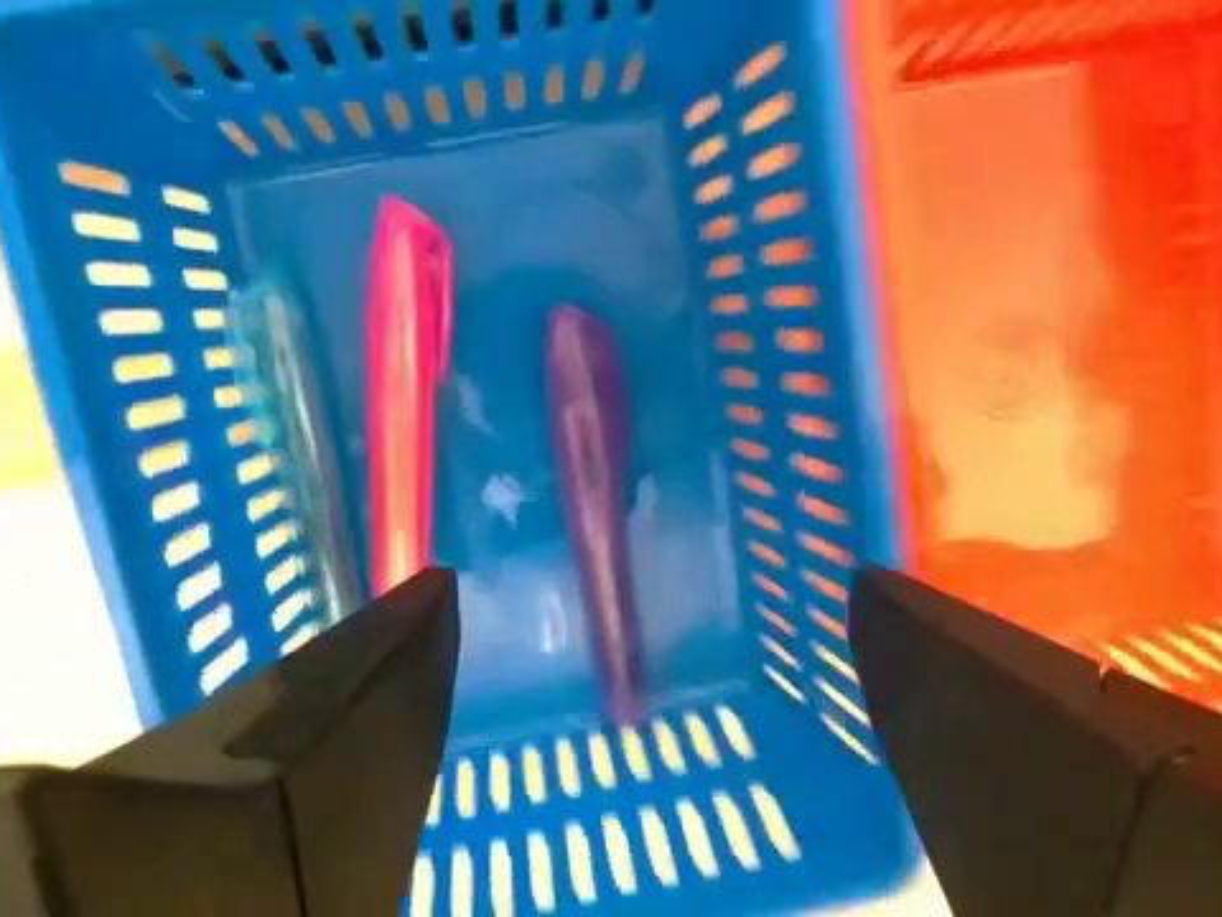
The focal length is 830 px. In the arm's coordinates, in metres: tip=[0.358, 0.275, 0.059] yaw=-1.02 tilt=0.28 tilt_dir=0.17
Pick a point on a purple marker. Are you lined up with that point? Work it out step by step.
Purple marker: at (589, 408)
Spot straight below the gripper: (608, 532)
Offset right in the image ≈ -0.003 m
Offset up in the image ≈ 0.025 m
Image right, in the arm's axes = (cos(yaw), sin(yaw)) = (cos(-1.02), sin(-1.02)) = (0.523, -0.852)
Image up, in the arm's axes = (-sin(yaw), cos(yaw)) = (0.852, 0.523)
Move = offset right × image right + offset up × image up = -0.003 × (0.523, -0.852) + 0.025 × (0.852, 0.523) = (0.020, 0.016) m
Target = tip + move = (0.358, 0.275) + (0.020, 0.016) = (0.378, 0.291) m
Length of the move = √(0.020² + 0.016²) = 0.026 m
Lined up (within 0.02 m)? 0.026 ≥ 0.02, so no
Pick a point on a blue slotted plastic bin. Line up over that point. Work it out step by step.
Blue slotted plastic bin: at (612, 136)
Spot straight below the gripper: (608, 532)
Offset right in the image ≈ 0.001 m
Offset up in the image ≈ 0.078 m
Image right, in the arm's axes = (cos(yaw), sin(yaw)) = (cos(-1.02), sin(-1.02)) = (0.523, -0.852)
Image up, in the arm's axes = (-sin(yaw), cos(yaw)) = (0.852, 0.523)
Move = offset right × image right + offset up × image up = 0.001 × (0.523, -0.852) + 0.078 × (0.852, 0.523) = (0.067, 0.040) m
Target = tip + move = (0.358, 0.275) + (0.067, 0.040) = (0.425, 0.315) m
Length of the move = √(0.067² + 0.040²) = 0.078 m
Lined up already (within 0.02 m)? 0.078 ≥ 0.02, so no
